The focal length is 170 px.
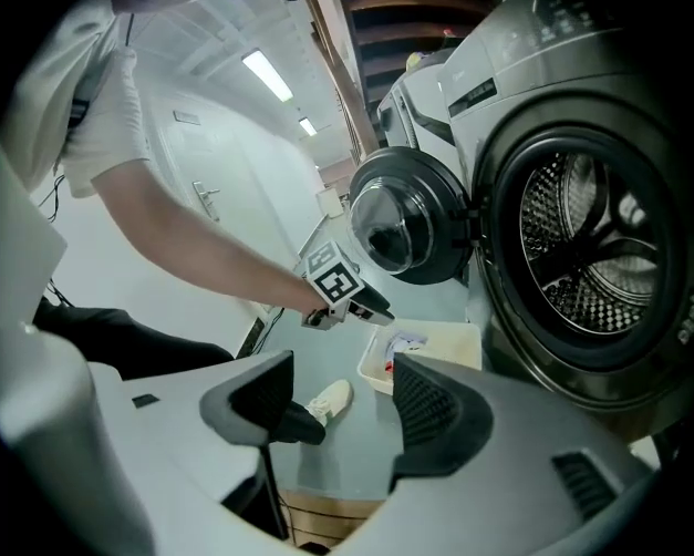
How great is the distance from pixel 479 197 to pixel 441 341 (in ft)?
1.536

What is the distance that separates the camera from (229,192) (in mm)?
1019

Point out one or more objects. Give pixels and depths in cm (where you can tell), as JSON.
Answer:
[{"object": "washing machine", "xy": [598, 249]}, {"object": "basket", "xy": [451, 346], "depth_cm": 50.8}, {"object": "clothes", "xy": [405, 346], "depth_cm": 58.2}, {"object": "white shoe", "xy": [327, 402], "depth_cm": 49.2}]

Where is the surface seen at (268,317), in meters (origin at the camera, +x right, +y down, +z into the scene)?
(-0.573, 0.290, 1.145)

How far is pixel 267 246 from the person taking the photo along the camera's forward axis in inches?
55.09

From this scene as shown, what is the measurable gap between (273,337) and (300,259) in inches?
45.67

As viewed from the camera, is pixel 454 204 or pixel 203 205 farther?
pixel 203 205

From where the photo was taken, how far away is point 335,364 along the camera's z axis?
67.8cm

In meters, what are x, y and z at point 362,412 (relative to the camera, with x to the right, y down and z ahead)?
(0.053, 0.453, 0.478)

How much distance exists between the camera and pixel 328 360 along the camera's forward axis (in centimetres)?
70.8

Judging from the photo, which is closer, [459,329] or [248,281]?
[248,281]

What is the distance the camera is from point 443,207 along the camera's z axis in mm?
341

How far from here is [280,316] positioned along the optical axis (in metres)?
1.109

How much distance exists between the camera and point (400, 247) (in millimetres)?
433

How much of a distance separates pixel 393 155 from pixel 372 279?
0.868m

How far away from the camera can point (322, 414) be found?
0.460 meters

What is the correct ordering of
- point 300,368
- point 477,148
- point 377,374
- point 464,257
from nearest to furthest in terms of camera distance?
1. point 477,148
2. point 464,257
3. point 377,374
4. point 300,368

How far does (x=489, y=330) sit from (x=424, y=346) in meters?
0.230
